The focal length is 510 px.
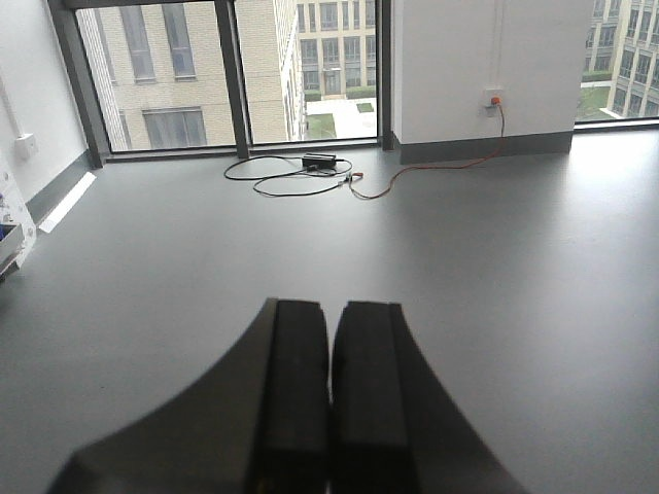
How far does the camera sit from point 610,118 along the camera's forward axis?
286.0 cm

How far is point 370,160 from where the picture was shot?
106.08 inches

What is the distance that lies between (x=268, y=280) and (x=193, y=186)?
999 mm

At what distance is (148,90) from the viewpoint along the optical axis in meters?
2.835

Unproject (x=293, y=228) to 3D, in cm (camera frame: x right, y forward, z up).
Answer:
(-11.1, 205.7, -2.9)

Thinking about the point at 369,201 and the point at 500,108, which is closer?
the point at 369,201

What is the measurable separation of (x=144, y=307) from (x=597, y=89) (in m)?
2.586

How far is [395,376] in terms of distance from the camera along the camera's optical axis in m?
0.104

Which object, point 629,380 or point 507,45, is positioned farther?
point 507,45

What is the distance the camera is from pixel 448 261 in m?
1.756

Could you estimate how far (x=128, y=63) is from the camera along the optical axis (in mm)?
2777

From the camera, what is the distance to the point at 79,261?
75.88 inches

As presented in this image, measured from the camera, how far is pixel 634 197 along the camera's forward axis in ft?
6.888

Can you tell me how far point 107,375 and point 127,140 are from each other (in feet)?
6.246

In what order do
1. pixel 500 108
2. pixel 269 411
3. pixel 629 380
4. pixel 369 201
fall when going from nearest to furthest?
pixel 269 411, pixel 629 380, pixel 369 201, pixel 500 108

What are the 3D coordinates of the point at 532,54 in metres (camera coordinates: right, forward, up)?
(0.996, 2.403, 0.793)

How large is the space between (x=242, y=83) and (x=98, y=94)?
32.20 inches

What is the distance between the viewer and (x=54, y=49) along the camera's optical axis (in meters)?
2.577

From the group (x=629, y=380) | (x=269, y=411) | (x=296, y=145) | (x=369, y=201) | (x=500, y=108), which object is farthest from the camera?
(x=296, y=145)

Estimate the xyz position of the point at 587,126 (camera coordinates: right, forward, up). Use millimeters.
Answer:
(1477, 2832, 533)

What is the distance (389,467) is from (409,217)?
6.631 ft

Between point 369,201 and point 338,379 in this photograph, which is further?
point 369,201

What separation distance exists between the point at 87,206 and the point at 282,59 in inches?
49.89
